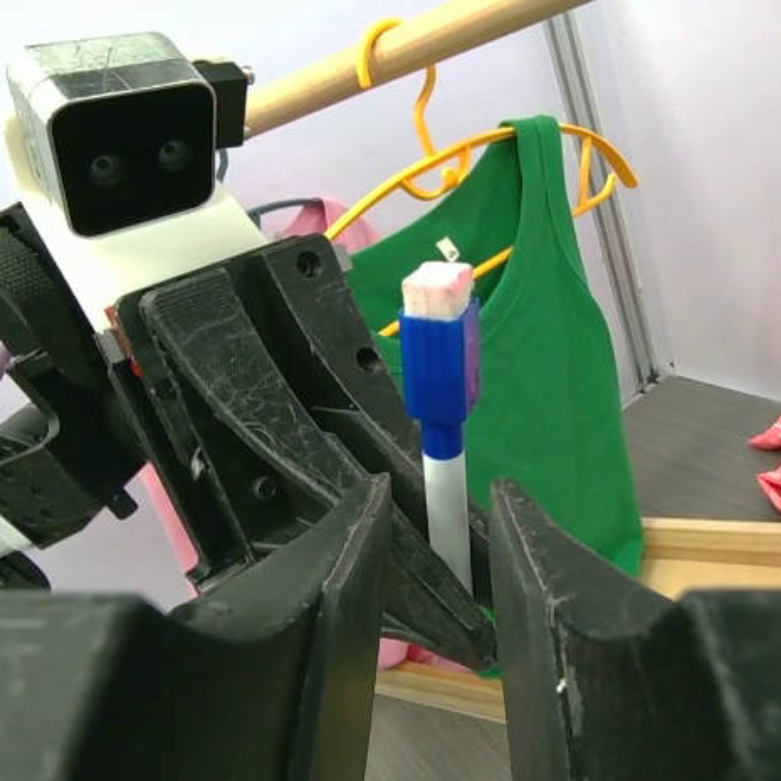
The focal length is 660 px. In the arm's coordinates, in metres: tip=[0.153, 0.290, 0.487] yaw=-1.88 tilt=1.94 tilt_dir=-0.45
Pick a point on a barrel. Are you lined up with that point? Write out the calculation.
Barrel: pixel (447, 504)
Going straight down, the gripper lands at: (438, 490)
Gap right in the picture ≈ 0.002 m
Gap up in the picture ≈ -0.005 m
Picture right, in the arm's axes = (cos(yaw), sin(yaw)) = (cos(-1.88), sin(-1.88)) = (-0.304, -0.953)
Picture up, in the arm's axes = (-sin(yaw), cos(yaw)) = (0.953, -0.304)
Move = gap right × picture right + gap up × picture up = 0.002 × (-0.304, -0.953) + (-0.005) × (0.953, -0.304) = (-0.005, 0.000) m
Goal = tip + move = (0.153, 0.290) + (-0.005, 0.000) = (0.148, 0.290) m
Length of the move = √((-0.005)² + 0.000²) = 0.005 m
Lined up (within 0.02 m)? 0.005 < 0.02, so yes
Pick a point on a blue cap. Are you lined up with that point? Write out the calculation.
Blue cap: pixel (437, 361)
Going straight down, the gripper lands at: (438, 490)
Gap right in the picture ≈ 0.013 m
Gap up in the picture ≈ -0.010 m, ignoring height (the point only appears above the landing spot because of the viewpoint)
Picture right, in the arm's axes = (cos(yaw), sin(yaw)) = (cos(-1.88), sin(-1.88)) = (-0.304, -0.953)
Picture up, in the arm's axes = (-sin(yaw), cos(yaw)) = (0.953, -0.304)
Move = gap right × picture right + gap up × picture up = 0.013 × (-0.304, -0.953) + (-0.010) × (0.953, -0.304) = (-0.013, -0.009) m
Goal = tip + move = (0.153, 0.290) + (-0.013, -0.009) = (0.140, 0.281) m
Length of the move = √((-0.013)² + (-0.009)²) = 0.016 m
Lined up (within 0.02 m)? 0.016 < 0.02, so yes
